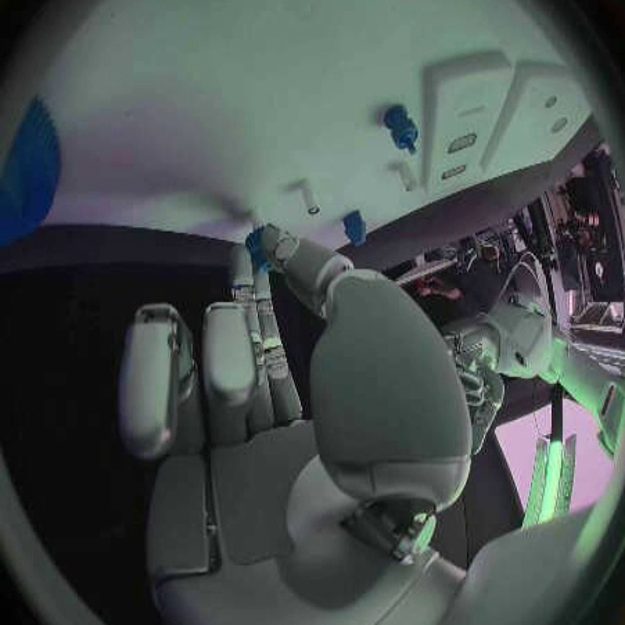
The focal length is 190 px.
How big is the depth gap between the surface at (255, 218) and the surface at (283, 182)?
a) 0.5 centimetres
b) 2.0 centimetres
c) 1.0 centimetres
b
Find the distance between the surface at (381, 232) and the camera.
a) 114.5 centimetres
b) 25.5 centimetres
c) 42.1 centimetres
d) 69.4 centimetres
b
How far does the camera sit from the surface at (301, 197)?
a) 8.2 centimetres
b) 13.0 centimetres
c) 20.6 centimetres
b
Distance of the surface at (283, 182) relative to the surface at (251, 135)?
a) 1.9 centimetres
b) 4.0 centimetres
c) 2.8 centimetres
b
Which object lies further away from the lens, the surface at (297, 222) or the surface at (295, 162)?
a) the surface at (297, 222)
b) the surface at (295, 162)
a
For this image, is the surface at (251, 135) less than 4.6 centimetres away from the camera?
a) No
b) Yes
a
